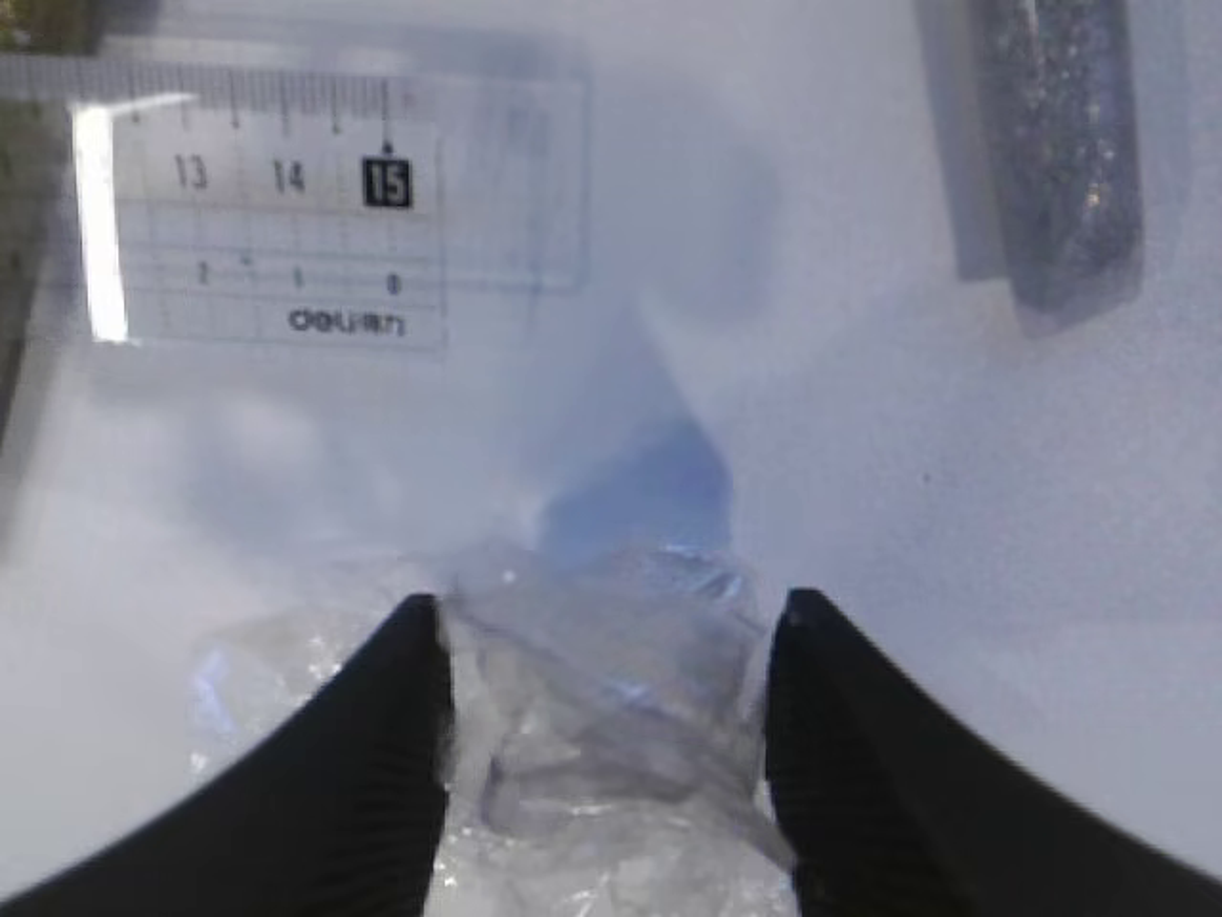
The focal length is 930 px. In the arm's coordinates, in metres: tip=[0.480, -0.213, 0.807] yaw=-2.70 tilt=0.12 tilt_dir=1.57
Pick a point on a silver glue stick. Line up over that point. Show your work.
Silver glue stick: pixel (1060, 155)
Going straight down, the gripper lands at: (605, 618)
Error right in the picture ≈ 0.047 m
Error up in the picture ≈ 0.059 m
Picture right, in the arm's axes = (cos(yaw), sin(yaw)) = (cos(-2.70), sin(-2.70)) = (-0.904, -0.427)
Picture up, in the arm's axes = (-sin(yaw), cos(yaw)) = (0.427, -0.904)
Move = error right × picture right + error up × picture up = 0.047 × (-0.904, -0.427) + 0.059 × (0.427, -0.904) = (-0.017, -0.073) m
Target = tip + move = (0.480, -0.213) + (-0.017, -0.073) = (0.463, -0.286) m
Distance to move = √((-0.017)² + (-0.073)²) = 0.075 m
Lined up already (within 0.02 m)? 0.075 ≥ 0.02, so no
